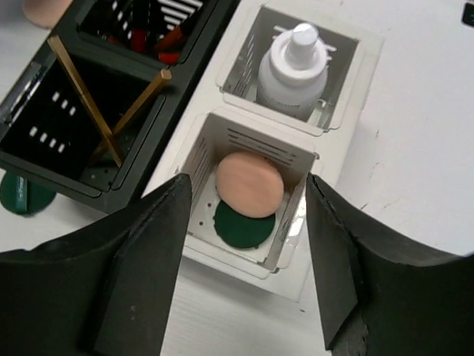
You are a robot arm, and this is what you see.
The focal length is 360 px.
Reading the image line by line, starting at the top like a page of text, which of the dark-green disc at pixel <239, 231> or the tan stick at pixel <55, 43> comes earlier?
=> the tan stick
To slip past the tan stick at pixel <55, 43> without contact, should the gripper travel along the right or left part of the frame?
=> right
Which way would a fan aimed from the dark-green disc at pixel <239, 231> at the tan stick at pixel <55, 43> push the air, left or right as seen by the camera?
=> left
